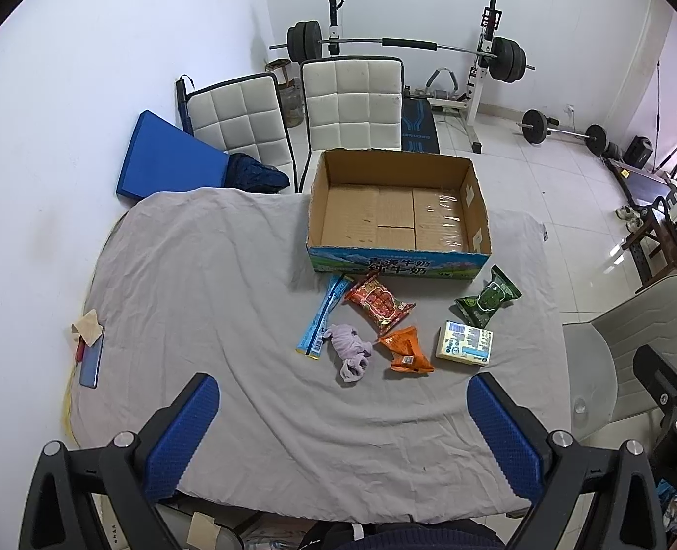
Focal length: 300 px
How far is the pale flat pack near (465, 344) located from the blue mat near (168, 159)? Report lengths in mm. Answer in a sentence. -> The distance separating the pale flat pack near (465, 344) and the blue mat near (168, 159) is roughly 982 millimetres.
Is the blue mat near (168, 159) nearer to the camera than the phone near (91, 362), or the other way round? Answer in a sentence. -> Between the phone near (91, 362) and the blue mat near (168, 159), the one that comes first in depth is the phone.
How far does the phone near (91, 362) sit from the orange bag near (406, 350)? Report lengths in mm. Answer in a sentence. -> A string stretched from the orange bag near (406, 350) to the phone near (91, 362) would measure 708 millimetres.
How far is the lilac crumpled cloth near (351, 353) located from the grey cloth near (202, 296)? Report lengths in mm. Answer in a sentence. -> The grey cloth near (202, 296) lies at a distance from the lilac crumpled cloth near (351, 353) of about 330 millimetres.
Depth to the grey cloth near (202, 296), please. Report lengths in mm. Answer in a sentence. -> The distance from the camera to the grey cloth near (202, 296) is 585 millimetres.
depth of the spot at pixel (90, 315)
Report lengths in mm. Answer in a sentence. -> The photo places the spot at pixel (90, 315) at a depth of 550 millimetres.
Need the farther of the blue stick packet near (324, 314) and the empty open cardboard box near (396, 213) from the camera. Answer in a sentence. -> When the blue stick packet near (324, 314) and the empty open cardboard box near (396, 213) are compared by camera distance, the farther is the empty open cardboard box.
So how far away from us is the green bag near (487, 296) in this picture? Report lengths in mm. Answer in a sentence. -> The green bag near (487, 296) has a depth from the camera of 515 millimetres.
